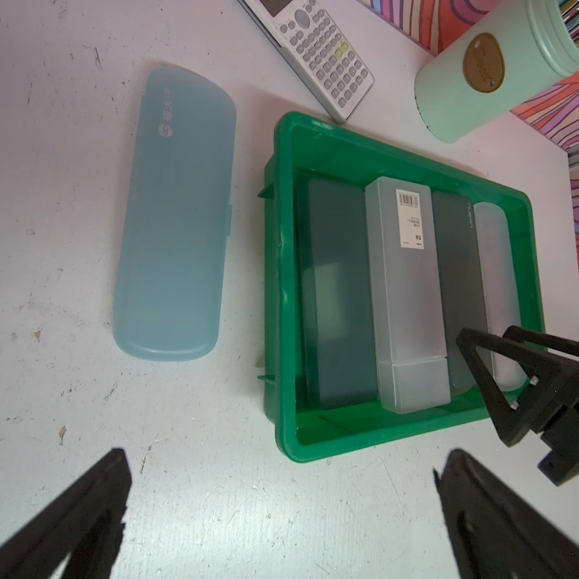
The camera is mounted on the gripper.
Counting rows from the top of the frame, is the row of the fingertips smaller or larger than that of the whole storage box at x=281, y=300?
larger

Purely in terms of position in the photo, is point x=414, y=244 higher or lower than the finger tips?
higher

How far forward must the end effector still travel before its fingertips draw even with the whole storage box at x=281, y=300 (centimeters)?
approx. 14.1 centimeters

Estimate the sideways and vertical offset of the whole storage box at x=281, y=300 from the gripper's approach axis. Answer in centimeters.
0.2 centimeters to the left, 2.7 centimeters down

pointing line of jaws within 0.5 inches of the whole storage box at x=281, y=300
nope

